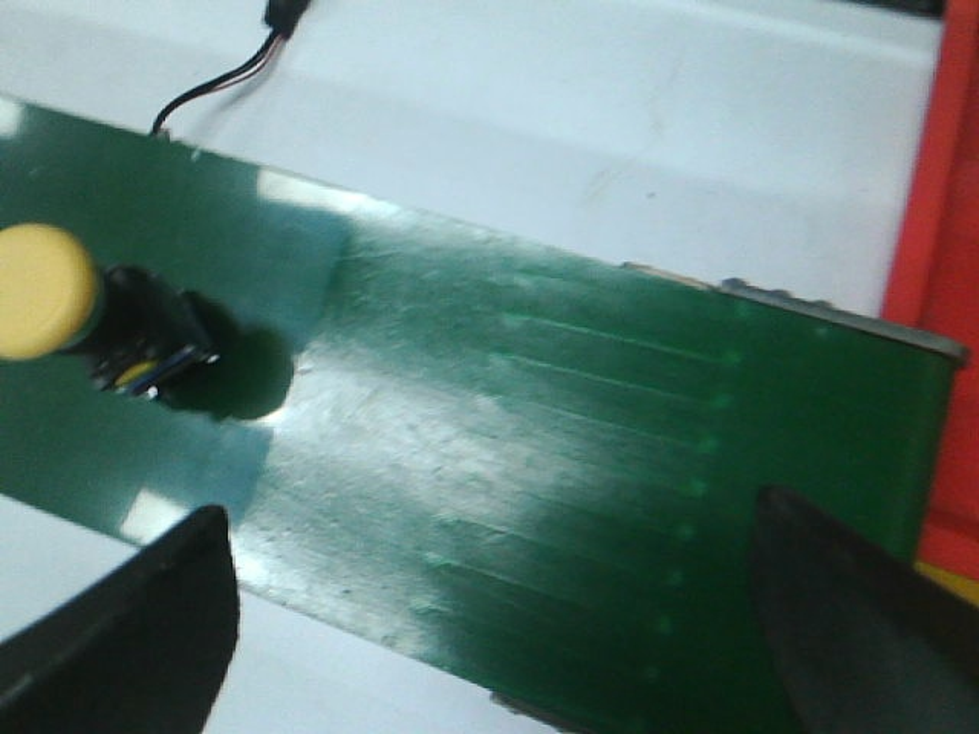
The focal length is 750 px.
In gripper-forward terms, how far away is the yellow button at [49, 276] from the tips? About 9.3 cm
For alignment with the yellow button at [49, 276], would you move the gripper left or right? Left
